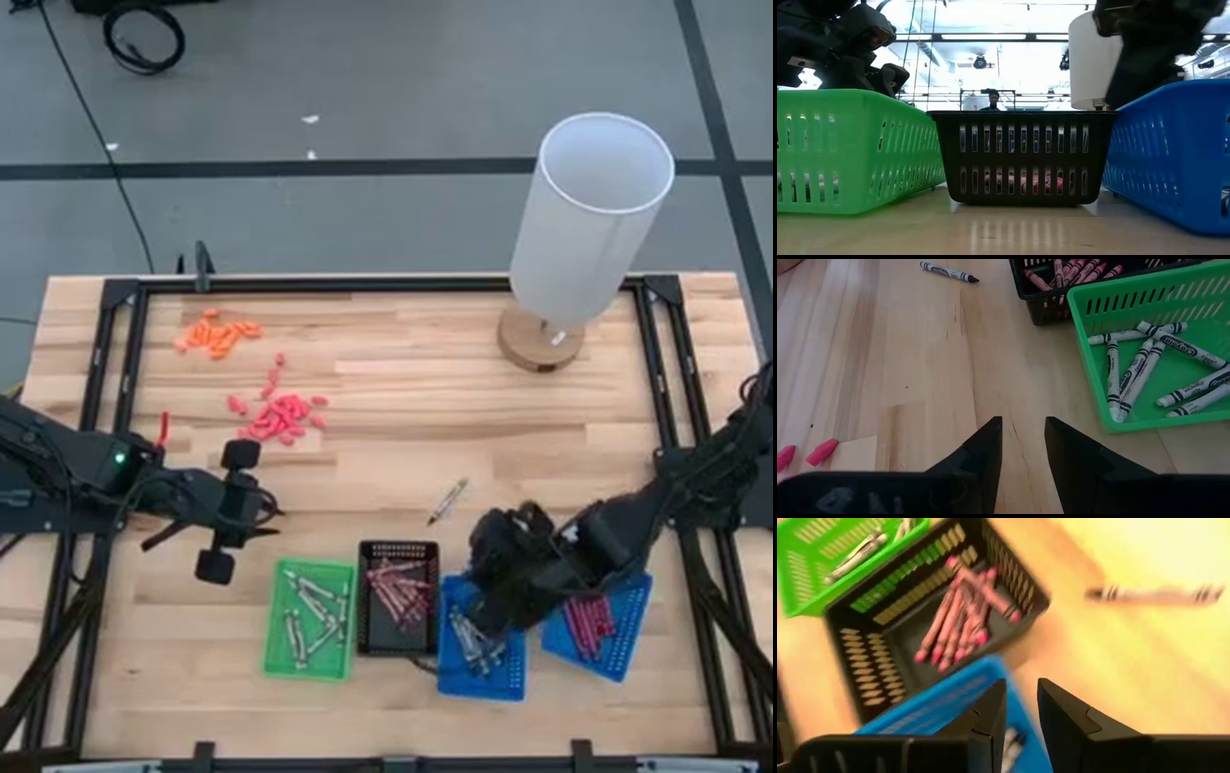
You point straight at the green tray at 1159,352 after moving 119 mm to the right and 19 mm up.
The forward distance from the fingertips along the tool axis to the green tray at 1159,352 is 94 mm.
